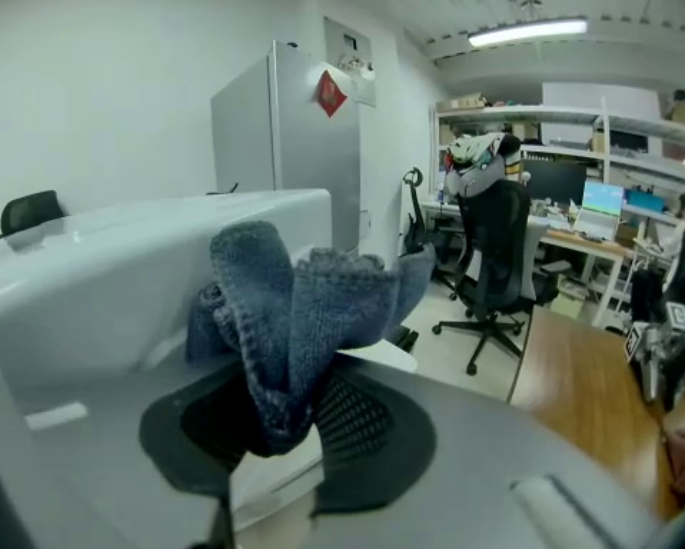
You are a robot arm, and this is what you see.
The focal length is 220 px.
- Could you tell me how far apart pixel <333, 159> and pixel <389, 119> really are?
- 114.1 cm or so.
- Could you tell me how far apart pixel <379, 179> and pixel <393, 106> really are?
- 67.8 cm or so.
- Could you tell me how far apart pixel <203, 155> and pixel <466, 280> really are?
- 164.7 cm or so.
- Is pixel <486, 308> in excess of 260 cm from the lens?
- No.
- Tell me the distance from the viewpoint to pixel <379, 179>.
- I'd estimate 162.5 cm.
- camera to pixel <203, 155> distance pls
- 88.5 cm.
